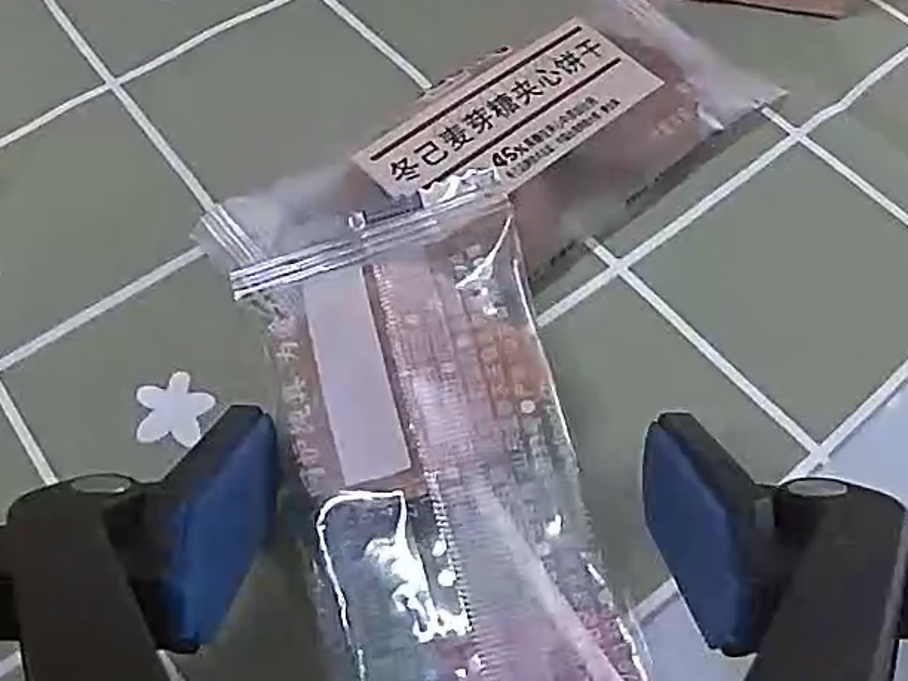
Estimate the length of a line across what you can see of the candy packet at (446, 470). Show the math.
True size ≈ 3.5 cm
Edges: (306, 512), (569, 434)
Apparent size = √((569 - 306)² + (512 - 434)²) = 274 px
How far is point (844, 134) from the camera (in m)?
0.214
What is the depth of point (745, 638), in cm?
9.3
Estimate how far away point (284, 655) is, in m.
0.136
